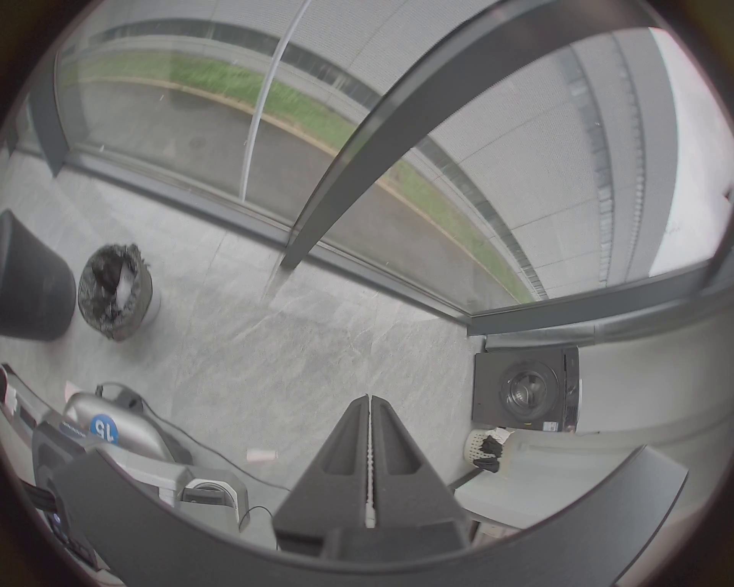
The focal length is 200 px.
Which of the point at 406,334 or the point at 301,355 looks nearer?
the point at 301,355

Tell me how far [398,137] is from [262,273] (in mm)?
711

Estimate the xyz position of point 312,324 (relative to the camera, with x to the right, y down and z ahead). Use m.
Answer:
(-0.236, 0.130, 0.849)

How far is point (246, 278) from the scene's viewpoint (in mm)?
722

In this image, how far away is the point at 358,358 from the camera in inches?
37.30

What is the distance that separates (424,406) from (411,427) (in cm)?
16.1

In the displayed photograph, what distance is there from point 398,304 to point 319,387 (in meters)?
0.645

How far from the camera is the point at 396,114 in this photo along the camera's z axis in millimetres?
231

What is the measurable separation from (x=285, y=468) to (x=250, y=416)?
0.277m

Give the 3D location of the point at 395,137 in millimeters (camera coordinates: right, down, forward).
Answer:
(48, -258, 270)

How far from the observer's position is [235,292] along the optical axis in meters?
0.688

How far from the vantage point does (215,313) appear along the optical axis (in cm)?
63.0

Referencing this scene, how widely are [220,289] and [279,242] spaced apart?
0.308m

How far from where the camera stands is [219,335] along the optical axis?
2.046ft

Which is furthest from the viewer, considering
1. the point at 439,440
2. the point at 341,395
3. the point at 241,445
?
the point at 439,440

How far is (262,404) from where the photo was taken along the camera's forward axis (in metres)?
0.654

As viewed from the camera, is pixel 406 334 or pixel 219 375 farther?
pixel 406 334

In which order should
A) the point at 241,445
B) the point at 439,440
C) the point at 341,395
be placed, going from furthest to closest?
the point at 439,440 > the point at 341,395 > the point at 241,445

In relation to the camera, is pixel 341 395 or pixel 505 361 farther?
pixel 505 361

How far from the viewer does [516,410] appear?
1.120 m

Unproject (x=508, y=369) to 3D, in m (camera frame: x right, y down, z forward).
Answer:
(1.127, 0.588, 1.308)

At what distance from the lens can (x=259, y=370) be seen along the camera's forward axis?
68.3 cm

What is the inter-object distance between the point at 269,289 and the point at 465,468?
79.24 inches
